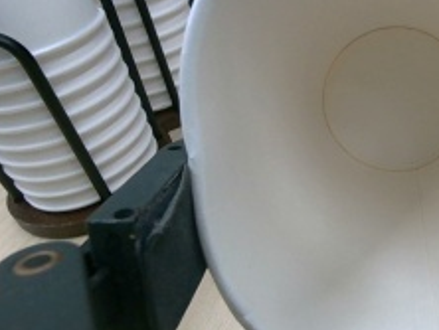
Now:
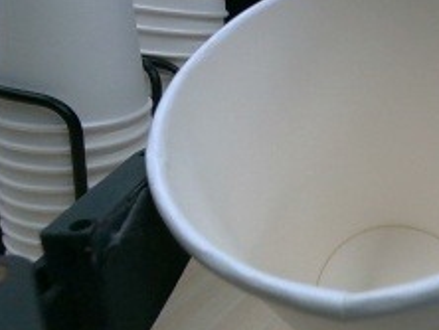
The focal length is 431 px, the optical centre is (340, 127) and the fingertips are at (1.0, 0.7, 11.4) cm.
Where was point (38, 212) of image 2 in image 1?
[30, 151]
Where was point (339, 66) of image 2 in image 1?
out of view
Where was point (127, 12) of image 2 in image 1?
out of view
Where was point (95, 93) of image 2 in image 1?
[34, 16]
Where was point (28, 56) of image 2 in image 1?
out of view
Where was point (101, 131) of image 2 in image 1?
[57, 55]
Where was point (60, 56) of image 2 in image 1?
out of view
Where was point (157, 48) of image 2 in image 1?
out of view
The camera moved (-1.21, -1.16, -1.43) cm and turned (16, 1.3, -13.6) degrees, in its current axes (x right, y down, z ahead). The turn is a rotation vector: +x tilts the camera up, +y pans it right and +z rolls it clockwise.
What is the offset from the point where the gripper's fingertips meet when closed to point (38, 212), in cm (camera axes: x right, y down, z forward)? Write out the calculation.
Match in image 1: (30, 151)
Lens distortion: small
Without the rotation = (30, 151) rotated by (-16, -1.3, 13.6) degrees = (-7, 196)
Parallax in x = -7 - 38 = -45 px
Pixels from centre = -7 - 340 = -347 px
Depth = (focal length * move right - pixels from centre * move ahead) / parallax = (431 * (-1.21) - (-347) * (-1.43)) / (-45) = (-521.51 - 496.21) / (-45) = -1017.72 / (-45) = 22.6 cm
Right of the camera: about -16.0 cm
Down from the camera: about 4.6 cm
Offset = (right, down, depth) - fingertips = (-16.0, 4.6, 22.6) - (1.0, 0.7, 11.4) = (-17.0, 3.9, 11.2) cm
Between the fingers? no
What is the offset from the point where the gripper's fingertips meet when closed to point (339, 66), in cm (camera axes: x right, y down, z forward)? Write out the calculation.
Match in image 1: out of view, so can't triangulate
Depth by eye: about 10.8 cm
Right of the camera = (x - centre x) * depth / focal length = (339 - 340) * 10.8 / 431 = 0.0 cm
Down from the camera = (y - centre y) * depth / focal length = (66 - 127) * 10.8 / 431 = -1.5 cm
Offset = (right, down, depth) - fingertips = (0.0, -1.5, 10.8) - (1.0, 0.7, 11.4) = (-1.0, -2.2, -0.6) cm
Between the fingers? no
